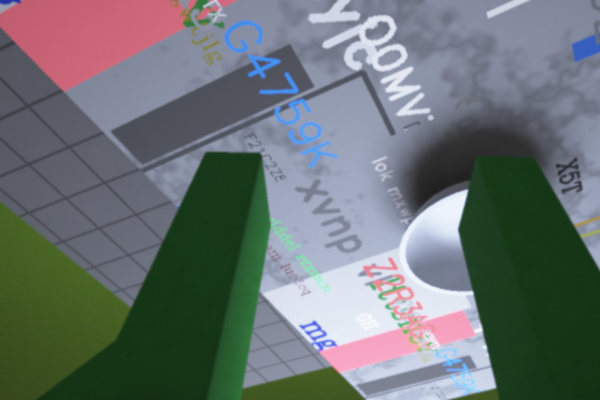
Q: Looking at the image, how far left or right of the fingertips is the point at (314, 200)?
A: For the fingers to line up with the point at (314, 200), the hand should shift 2 cm left.
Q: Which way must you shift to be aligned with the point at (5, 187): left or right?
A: Relative to my fingers, the point at (5, 187) is on my left.
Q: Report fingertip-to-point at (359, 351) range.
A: Right now, the point at (359, 351) is 31 cm from the gripper tips.
